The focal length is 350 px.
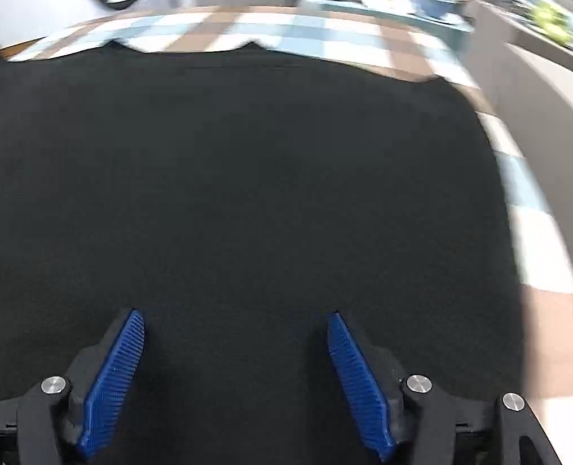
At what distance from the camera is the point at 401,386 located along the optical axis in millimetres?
77

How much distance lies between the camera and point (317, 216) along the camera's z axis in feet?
0.546

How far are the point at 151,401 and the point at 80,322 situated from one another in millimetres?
48

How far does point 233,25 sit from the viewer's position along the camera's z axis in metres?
0.423

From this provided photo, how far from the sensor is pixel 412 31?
456mm

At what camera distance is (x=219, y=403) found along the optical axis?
10.8 centimetres

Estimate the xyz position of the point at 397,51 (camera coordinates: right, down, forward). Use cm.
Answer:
(14.7, -22.3, 37.5)

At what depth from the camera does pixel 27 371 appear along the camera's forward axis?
105 mm

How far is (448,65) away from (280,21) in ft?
0.802

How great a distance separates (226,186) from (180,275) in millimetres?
58

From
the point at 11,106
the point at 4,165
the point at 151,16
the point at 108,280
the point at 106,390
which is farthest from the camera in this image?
the point at 151,16

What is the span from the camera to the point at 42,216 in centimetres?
15.9

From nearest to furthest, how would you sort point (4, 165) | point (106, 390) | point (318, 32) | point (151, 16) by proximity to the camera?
point (106, 390), point (4, 165), point (318, 32), point (151, 16)

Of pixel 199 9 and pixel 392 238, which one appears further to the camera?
pixel 199 9

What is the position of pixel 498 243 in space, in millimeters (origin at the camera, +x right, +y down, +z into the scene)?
(112, 5, 157)

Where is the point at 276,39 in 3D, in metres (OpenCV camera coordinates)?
(-0.005, -0.236, 0.377)

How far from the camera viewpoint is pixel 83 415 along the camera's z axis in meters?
0.058

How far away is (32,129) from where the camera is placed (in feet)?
0.701

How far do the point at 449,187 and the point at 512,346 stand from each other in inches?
3.74

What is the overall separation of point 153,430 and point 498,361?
0.451 feet

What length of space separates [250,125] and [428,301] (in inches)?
5.90

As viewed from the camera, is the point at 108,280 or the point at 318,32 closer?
the point at 108,280
